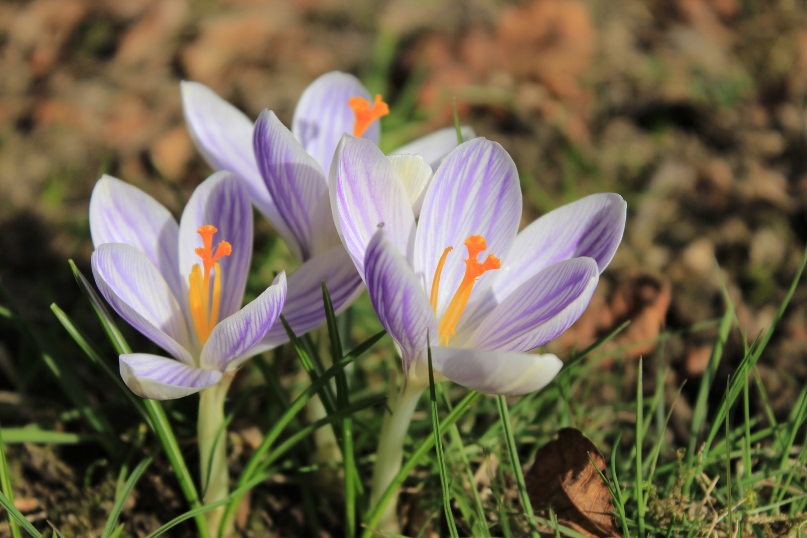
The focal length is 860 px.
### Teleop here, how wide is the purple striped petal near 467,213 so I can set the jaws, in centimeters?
1.8 cm

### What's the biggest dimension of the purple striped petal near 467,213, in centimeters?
3.3 cm

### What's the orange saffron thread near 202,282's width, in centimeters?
0.6 cm

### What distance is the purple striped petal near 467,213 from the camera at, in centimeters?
15.9 cm

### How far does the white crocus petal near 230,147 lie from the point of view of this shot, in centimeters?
18.2 cm

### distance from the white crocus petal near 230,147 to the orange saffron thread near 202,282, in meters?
0.034 m

